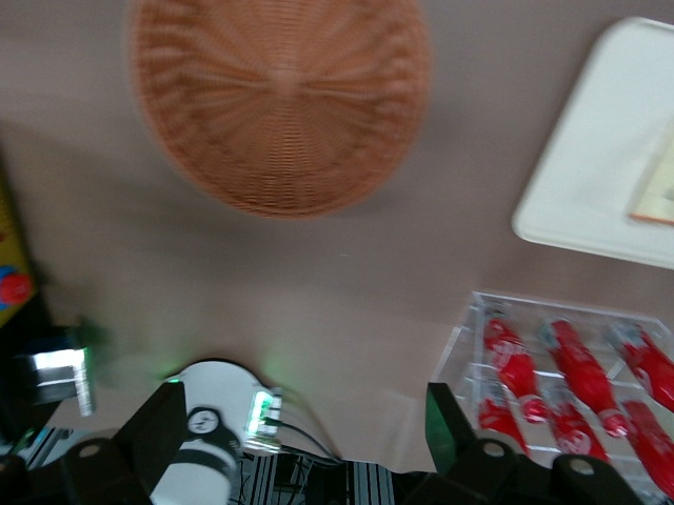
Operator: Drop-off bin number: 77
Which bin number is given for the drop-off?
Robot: The drop-off bin number is 77.
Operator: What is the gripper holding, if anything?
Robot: Nothing
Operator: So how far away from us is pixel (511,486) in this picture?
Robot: 9.6 cm.
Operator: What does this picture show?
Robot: A robot's wrist camera looks over a grayish-brown table with a round woven wicker item, a clear container of red bottles, a white tray or board, and part of a white robot arm at the bottom.
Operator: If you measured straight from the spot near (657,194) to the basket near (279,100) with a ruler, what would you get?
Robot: 48.8 cm.
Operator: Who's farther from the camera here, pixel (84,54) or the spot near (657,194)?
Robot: The spot near (657,194).
